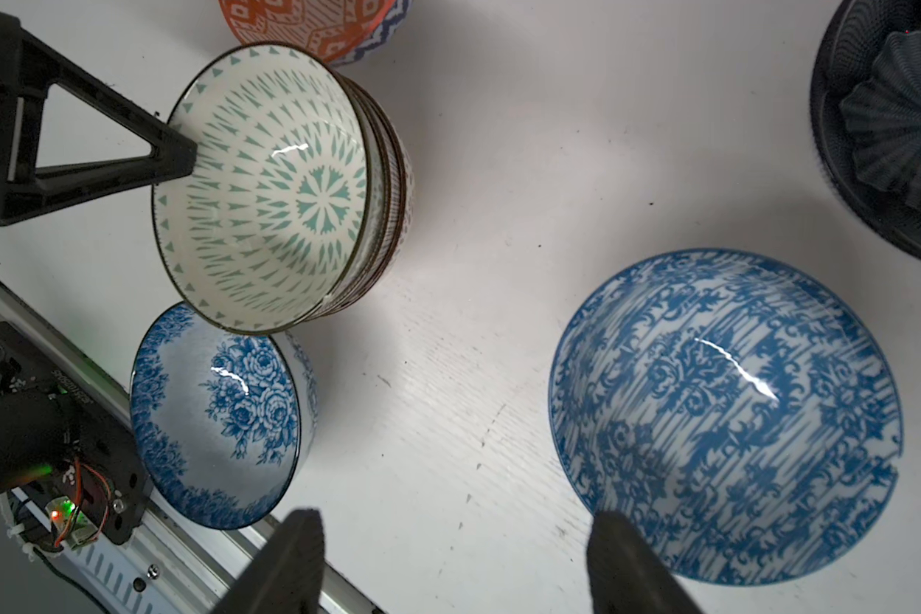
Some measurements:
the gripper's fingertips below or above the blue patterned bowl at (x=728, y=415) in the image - Below.
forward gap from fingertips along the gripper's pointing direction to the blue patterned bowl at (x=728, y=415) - 10.7cm.
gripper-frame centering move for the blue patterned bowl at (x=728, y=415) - 12.6cm to the right; 7.1cm down.
